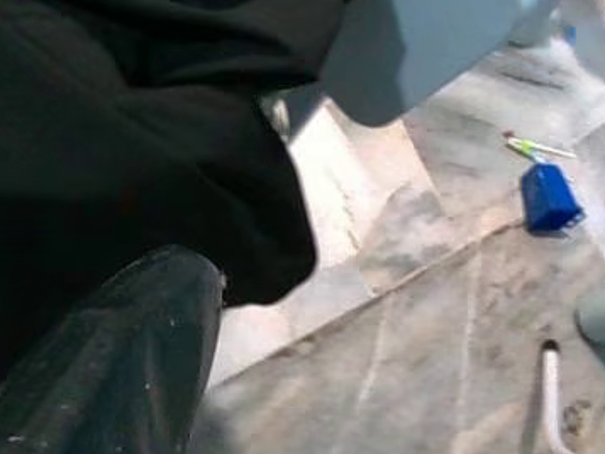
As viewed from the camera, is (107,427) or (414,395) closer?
(107,427)

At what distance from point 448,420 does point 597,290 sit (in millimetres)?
423

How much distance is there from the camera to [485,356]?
1091 millimetres

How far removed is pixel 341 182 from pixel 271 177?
72.8cm

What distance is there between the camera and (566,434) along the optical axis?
3.595ft

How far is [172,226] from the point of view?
360 mm

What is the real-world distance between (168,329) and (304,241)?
0.358 m

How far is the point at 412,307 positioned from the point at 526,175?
36.6 centimetres

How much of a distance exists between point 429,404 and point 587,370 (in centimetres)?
33.3

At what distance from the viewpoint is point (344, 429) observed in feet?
3.200

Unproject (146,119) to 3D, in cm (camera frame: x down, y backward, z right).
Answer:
(-5.2, -34.2, -7.4)

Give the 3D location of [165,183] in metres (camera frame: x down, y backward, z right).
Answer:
(-0.021, -0.344, -0.066)

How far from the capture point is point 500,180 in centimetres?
122.6

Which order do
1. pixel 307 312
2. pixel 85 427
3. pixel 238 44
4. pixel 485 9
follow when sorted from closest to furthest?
pixel 85 427 < pixel 238 44 < pixel 485 9 < pixel 307 312

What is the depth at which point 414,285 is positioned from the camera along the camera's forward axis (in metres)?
1.090

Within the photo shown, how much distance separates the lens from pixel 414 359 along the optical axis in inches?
41.18

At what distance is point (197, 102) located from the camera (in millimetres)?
353

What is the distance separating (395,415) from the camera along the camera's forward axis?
39.58 inches

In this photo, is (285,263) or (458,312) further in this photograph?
(458,312)

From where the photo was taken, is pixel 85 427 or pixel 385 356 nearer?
pixel 85 427

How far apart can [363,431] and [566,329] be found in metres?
0.442

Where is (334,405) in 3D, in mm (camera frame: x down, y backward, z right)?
(260, -982, 49)

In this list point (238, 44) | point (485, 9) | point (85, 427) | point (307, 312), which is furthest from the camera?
point (307, 312)
